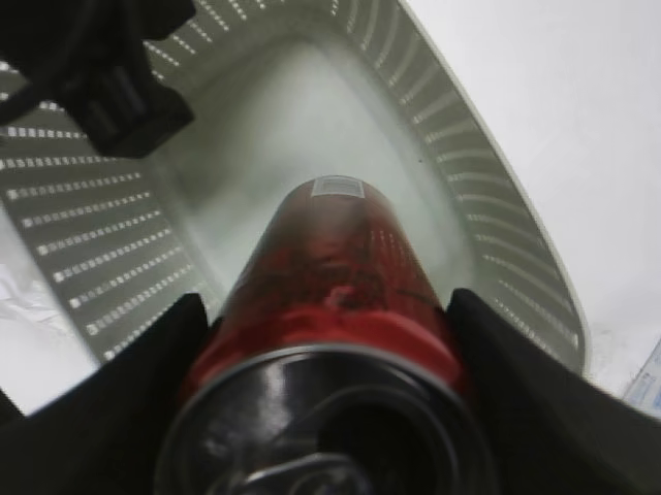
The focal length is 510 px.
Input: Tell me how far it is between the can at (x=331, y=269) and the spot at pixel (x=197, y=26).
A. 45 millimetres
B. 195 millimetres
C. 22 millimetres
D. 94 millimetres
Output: B.
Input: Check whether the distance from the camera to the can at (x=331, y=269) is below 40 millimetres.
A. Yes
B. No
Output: B.
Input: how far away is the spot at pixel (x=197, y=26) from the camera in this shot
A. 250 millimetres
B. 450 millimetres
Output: A.
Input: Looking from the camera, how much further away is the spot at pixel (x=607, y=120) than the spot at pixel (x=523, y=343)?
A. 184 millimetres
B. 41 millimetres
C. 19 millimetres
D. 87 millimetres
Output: A.
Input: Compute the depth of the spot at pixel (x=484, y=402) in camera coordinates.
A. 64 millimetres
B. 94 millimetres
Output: B.
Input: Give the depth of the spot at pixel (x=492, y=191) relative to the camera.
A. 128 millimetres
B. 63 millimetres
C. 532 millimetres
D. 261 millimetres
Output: D.
